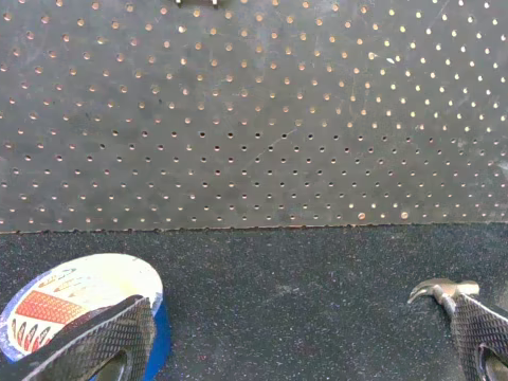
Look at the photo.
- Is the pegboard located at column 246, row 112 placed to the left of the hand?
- Yes.
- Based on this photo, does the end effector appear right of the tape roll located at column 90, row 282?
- Yes.
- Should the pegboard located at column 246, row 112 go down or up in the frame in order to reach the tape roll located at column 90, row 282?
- Down.
